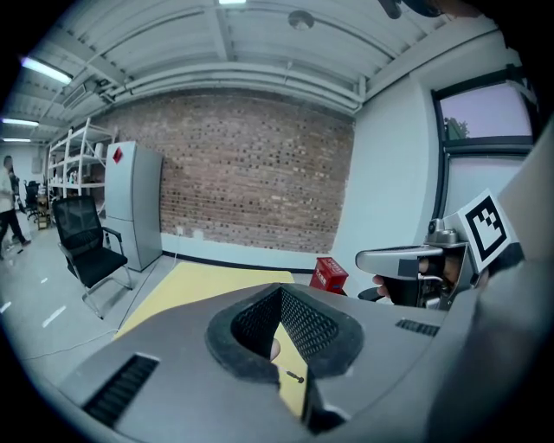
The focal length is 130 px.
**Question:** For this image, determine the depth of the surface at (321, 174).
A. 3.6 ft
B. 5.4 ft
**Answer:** B. 5.4 ft

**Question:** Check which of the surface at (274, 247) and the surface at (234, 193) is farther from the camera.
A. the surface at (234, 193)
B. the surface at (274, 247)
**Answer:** B. the surface at (274, 247)

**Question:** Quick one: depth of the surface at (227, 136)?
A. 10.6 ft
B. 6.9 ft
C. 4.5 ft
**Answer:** C. 4.5 ft

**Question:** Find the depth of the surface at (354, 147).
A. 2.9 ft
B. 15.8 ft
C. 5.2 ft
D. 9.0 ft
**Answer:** C. 5.2 ft

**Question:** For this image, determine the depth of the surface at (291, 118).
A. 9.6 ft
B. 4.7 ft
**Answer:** B. 4.7 ft

